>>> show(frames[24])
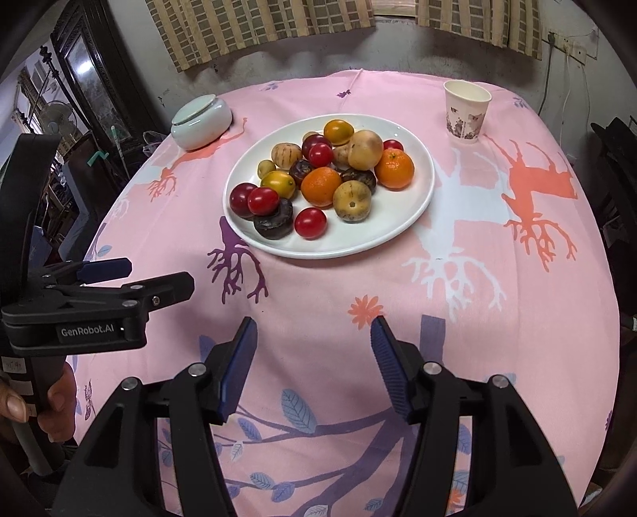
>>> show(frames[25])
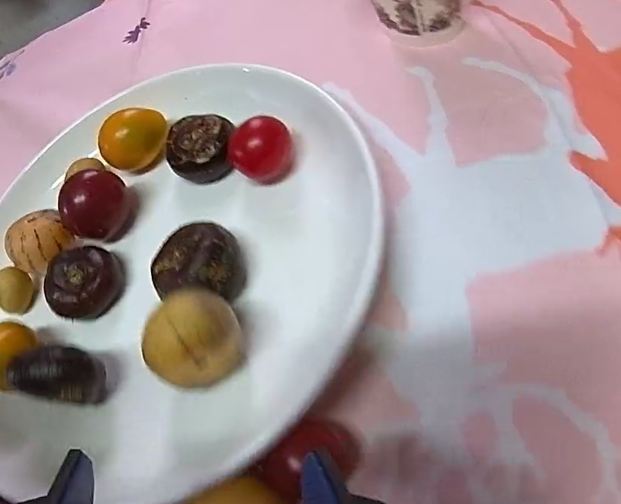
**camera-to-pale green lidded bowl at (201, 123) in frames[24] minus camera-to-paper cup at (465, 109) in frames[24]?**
Roughly 155 millimetres farther from the camera.

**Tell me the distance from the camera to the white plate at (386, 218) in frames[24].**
The camera is 247 millimetres from the white plate at (386, 218) in frames[24].

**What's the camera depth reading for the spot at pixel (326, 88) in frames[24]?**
I'd say 435 millimetres.

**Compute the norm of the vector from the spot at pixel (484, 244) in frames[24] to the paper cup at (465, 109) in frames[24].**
About 188 millimetres, straight-line.

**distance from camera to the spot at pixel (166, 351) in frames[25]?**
Depth: 167 millimetres.

